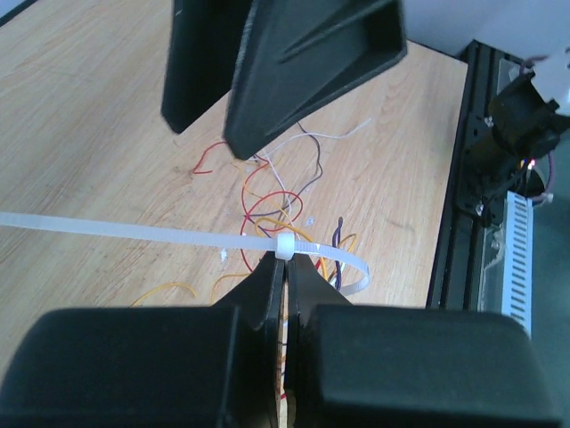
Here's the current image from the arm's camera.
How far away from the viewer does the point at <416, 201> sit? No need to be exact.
About 49 cm.

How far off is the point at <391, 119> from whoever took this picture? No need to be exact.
About 55 cm.

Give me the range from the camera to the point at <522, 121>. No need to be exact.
About 41 cm.

